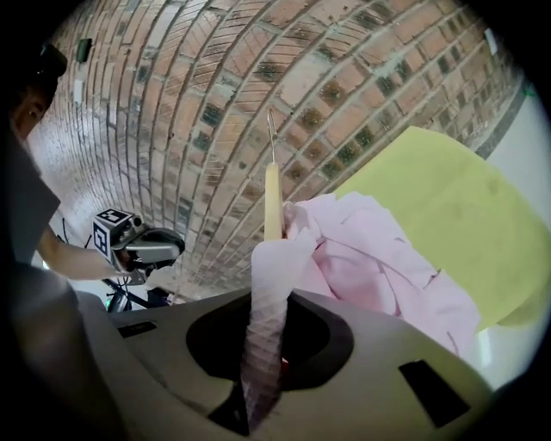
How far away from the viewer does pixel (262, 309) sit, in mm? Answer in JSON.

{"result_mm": 83}

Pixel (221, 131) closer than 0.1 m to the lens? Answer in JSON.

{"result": false}

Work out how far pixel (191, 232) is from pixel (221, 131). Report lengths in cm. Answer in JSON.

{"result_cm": 45.6}

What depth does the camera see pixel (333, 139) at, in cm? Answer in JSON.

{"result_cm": 24.8}

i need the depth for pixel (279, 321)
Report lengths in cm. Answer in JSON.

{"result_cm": 8.1}

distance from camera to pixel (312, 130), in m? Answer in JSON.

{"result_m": 0.241}

